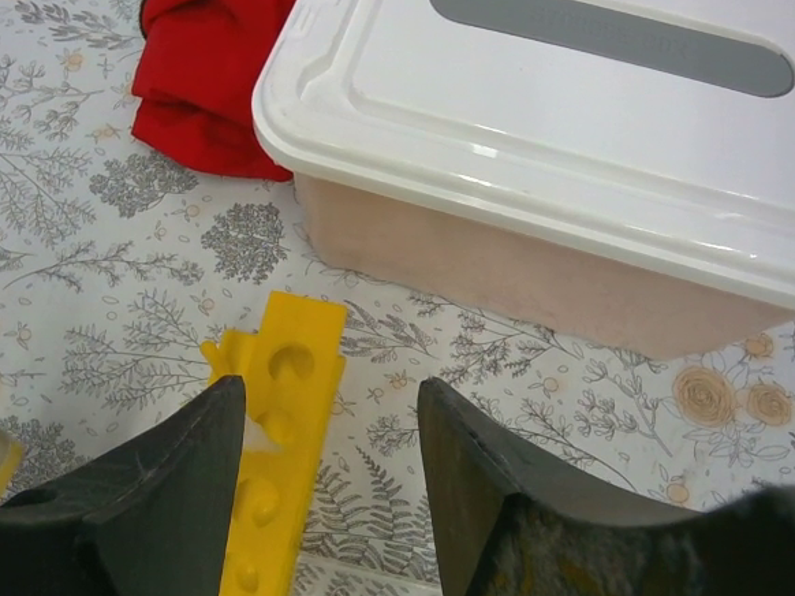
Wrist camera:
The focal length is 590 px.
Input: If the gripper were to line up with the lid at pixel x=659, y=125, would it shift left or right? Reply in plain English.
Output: Horizontally, the lid at pixel x=659, y=125 is offset from the gripper to the right.
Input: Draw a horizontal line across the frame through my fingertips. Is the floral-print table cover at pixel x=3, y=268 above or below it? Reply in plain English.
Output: The floral-print table cover at pixel x=3, y=268 appears above the fingertips in the frame.
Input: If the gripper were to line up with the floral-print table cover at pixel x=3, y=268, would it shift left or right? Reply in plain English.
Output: Horizontally, the floral-print table cover at pixel x=3, y=268 is offset from the gripper to the left.
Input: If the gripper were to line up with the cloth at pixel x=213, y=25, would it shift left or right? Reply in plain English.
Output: Horizontally, the cloth at pixel x=213, y=25 is offset from the gripper to the left.
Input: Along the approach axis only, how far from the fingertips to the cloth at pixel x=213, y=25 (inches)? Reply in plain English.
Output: The gripper's remaining advance to be level with the cloth at pixel x=213, y=25 is 13.2 inches.
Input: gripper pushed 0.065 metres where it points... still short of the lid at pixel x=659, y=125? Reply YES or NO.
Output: YES
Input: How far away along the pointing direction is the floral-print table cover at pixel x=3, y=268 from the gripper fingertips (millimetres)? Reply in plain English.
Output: Along the gripper's pointing direction, the floral-print table cover at pixel x=3, y=268 lies ahead of the fingertips by 196 millimetres.
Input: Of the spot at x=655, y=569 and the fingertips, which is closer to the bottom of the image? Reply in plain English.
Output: The spot at x=655, y=569 is nearer the bottom of the image than the fingertips.
